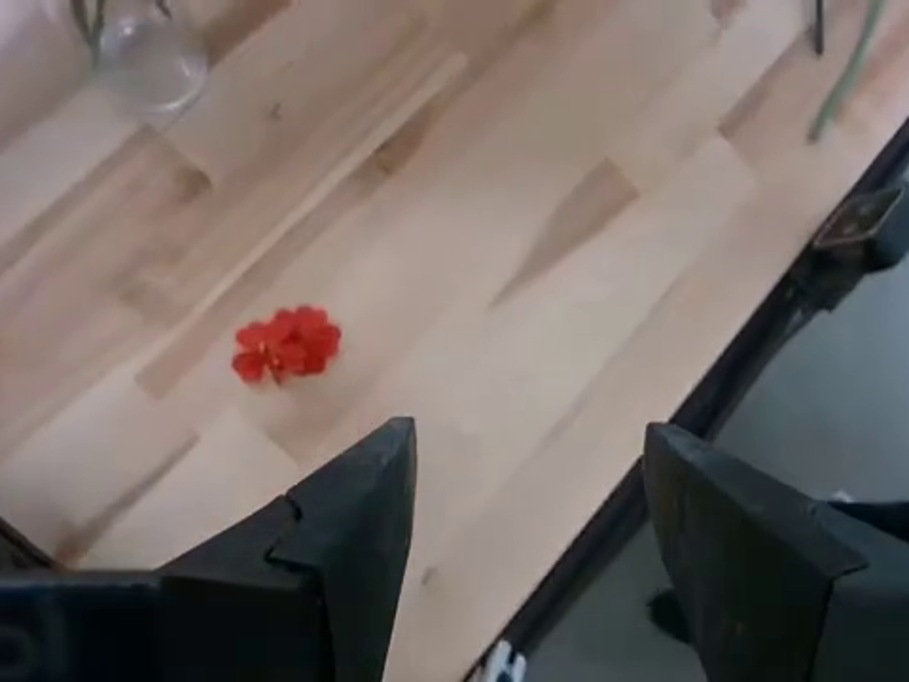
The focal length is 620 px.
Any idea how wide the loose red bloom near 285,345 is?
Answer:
1.4 inches
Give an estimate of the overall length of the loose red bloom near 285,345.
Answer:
2.2 inches
